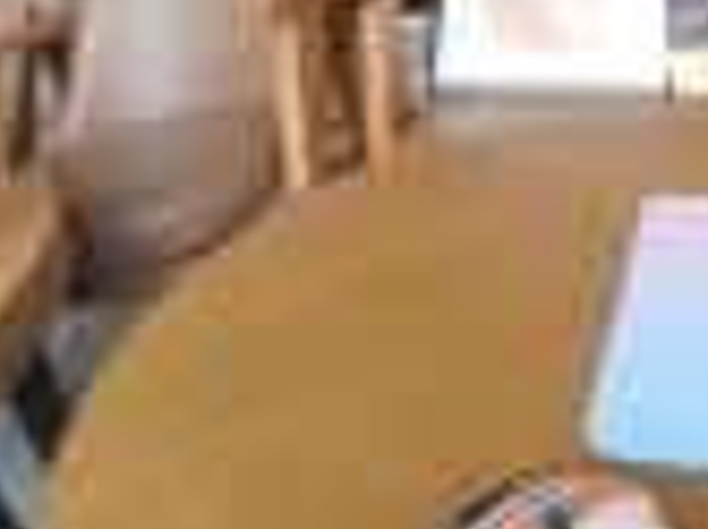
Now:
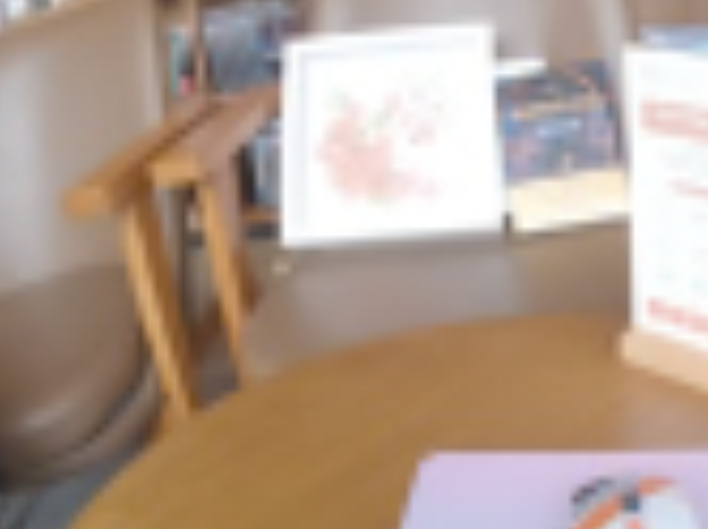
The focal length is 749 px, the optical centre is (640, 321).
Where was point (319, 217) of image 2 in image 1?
[477, 59]
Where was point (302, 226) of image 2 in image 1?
[460, 64]
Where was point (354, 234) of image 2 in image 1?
[512, 78]
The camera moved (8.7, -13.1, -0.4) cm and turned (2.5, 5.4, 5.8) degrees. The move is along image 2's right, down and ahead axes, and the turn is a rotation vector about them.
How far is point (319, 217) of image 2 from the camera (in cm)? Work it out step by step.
In image 1: (477, 59)
Lens distortion: too large to triangulate
Estimated depth ~ 87.4 cm
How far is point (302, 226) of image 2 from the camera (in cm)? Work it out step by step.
In image 1: (460, 64)
Lens distortion: too large to triangulate
Estimated depth ~ 86.8 cm
